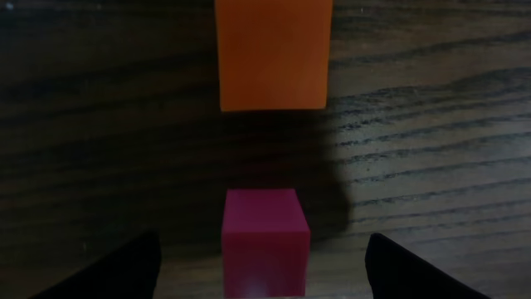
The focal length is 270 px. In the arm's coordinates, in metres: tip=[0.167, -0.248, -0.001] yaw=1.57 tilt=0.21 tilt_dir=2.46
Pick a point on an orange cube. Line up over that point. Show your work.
Orange cube: at (272, 54)
Going straight down, the gripper lands at: (260, 249)
Gap right in the image: about 0.002 m
Gap up in the image: about 0.066 m
Image right, in the arm's axes = (cos(yaw), sin(yaw)) = (cos(1.57), sin(1.57)) = (0.001, 1.000)
Image up, in the arm's axes = (-sin(yaw), cos(yaw)) = (-1.000, 0.001)
Move = gap right * image right + gap up * image up = 0.002 * (0.001, 1.000) + 0.066 * (-1.000, 0.001) = (-0.066, 0.002) m
Goal = tip + move = (0.167, -0.248) + (-0.066, 0.002) = (0.101, -0.246) m
Distance to move = sqrt((-0.066)^2 + 0.002^2) = 0.066 m
Lined up before moving (within 0.02 m)? 0.066 >= 0.02, so no
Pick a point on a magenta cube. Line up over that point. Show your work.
Magenta cube: at (265, 241)
Going straight down, the gripper lands at: (260, 249)
Gap right in the image: about 0.000 m
Gap up in the image: about 0.016 m
Image right, in the arm's axes = (cos(yaw), sin(yaw)) = (cos(1.57), sin(1.57)) = (0.001, 1.000)
Image up, in the arm's axes = (-sin(yaw), cos(yaw)) = (-1.000, 0.001)
Move = gap right * image right + gap up * image up = 0.000 * (0.001, 1.000) + 0.016 * (-1.000, 0.001) = (-0.016, 0.000) m
Goal = tip + move = (0.167, -0.248) + (-0.016, 0.000) = (0.151, -0.248) m
Distance to move = sqrt((-0.016)^2 + 0.000^2) = 0.016 m
Lined up before moving (within 0.02 m)? 0.016 < 0.02, so yes
